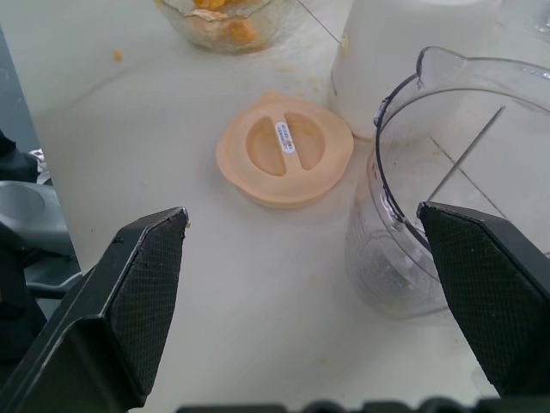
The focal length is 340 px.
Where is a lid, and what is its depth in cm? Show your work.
Location: (285, 151)
Opposite edges: (240, 114), (332, 186)
Size in pixels = √((332 − 240)² + (186 − 114)²) = 117 px
Real size ≈ 11.3 cm
Depth = focal length × real size / size in pixels = 340 × 11.3 / 117 = 32.8 cm
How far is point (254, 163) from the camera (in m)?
0.324
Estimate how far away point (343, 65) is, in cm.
31.1
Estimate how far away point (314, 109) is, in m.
0.342
